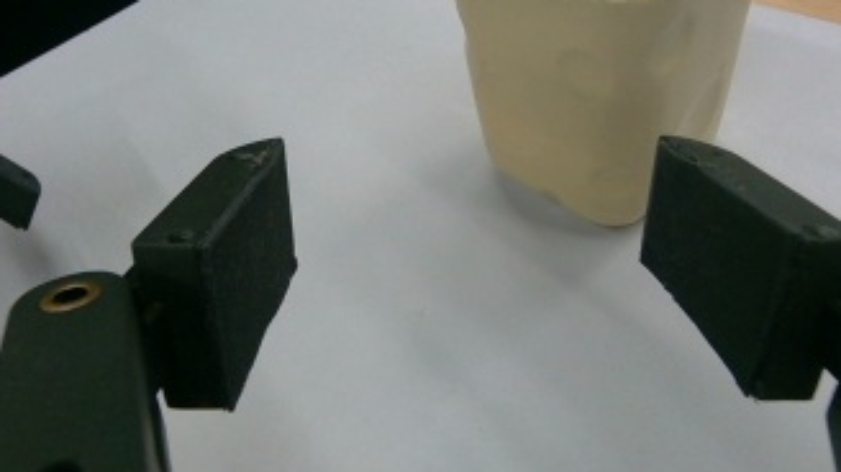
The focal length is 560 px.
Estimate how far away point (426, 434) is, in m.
0.191
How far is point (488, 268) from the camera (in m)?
0.230
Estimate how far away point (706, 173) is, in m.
0.088
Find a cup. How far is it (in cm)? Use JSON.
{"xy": [601, 65], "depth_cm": 16.5}
